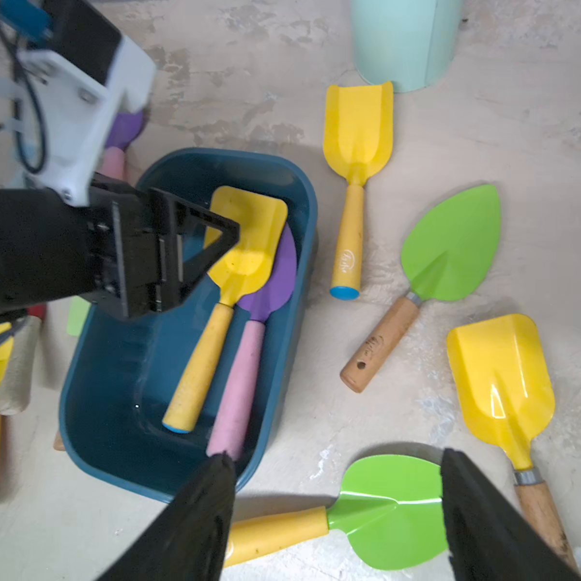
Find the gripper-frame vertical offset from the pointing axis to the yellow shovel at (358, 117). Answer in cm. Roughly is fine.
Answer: up by 8
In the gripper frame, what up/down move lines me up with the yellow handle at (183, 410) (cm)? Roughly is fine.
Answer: down by 11
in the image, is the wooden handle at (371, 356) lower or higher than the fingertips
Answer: higher
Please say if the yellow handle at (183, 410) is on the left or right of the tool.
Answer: left
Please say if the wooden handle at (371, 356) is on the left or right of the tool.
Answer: right
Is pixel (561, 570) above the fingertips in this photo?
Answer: no
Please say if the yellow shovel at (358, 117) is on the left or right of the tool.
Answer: right
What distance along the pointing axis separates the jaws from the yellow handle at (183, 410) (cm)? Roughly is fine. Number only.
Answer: 13
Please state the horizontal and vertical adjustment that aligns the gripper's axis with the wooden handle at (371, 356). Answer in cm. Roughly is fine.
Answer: right by 3 and down by 7
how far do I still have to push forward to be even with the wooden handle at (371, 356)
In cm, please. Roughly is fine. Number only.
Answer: 14
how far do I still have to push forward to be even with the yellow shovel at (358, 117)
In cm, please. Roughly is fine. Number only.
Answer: 30
